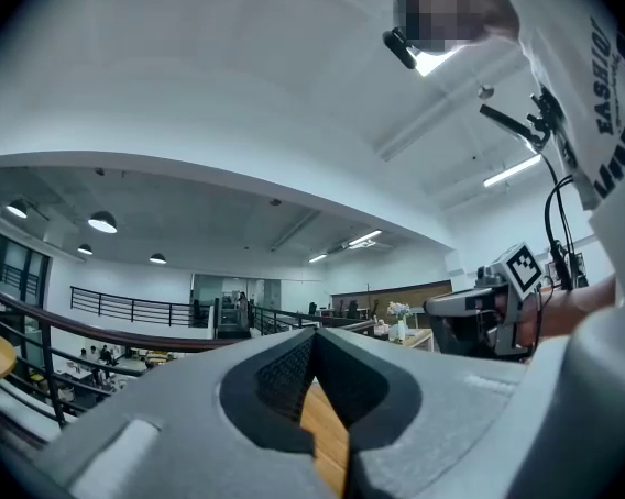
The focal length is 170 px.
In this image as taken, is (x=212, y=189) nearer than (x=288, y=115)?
No

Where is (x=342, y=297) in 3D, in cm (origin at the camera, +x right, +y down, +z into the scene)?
(115.4, 184.7, 619.1)

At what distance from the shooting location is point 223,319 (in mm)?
5700

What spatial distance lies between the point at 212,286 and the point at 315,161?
6.016m

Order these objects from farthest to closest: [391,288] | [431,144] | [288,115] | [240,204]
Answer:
[391,288]
[240,204]
[431,144]
[288,115]

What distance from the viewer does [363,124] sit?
7.030 feet

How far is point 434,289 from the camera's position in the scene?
3965mm

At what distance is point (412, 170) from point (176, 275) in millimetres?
7803

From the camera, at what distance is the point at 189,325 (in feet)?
16.945

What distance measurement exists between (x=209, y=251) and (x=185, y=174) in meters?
5.240

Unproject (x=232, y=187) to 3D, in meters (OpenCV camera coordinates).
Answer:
(-0.679, -0.526, 1.293)

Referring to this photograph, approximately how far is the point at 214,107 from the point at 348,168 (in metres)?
1.650

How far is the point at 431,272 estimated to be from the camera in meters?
4.091

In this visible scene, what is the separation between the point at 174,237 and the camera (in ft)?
16.325

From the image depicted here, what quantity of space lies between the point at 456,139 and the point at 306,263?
235.21 inches

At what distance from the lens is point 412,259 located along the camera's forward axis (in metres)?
4.609

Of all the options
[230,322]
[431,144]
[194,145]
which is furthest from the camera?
[230,322]

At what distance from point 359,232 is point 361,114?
157.33 inches

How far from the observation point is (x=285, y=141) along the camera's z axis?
1.531m

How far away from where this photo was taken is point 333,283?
679.9 centimetres

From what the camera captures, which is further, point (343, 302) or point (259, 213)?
point (343, 302)

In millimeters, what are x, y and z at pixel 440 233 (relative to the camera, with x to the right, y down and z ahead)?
(2790, -345, 3069)

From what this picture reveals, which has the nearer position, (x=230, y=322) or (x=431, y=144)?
(x=431, y=144)
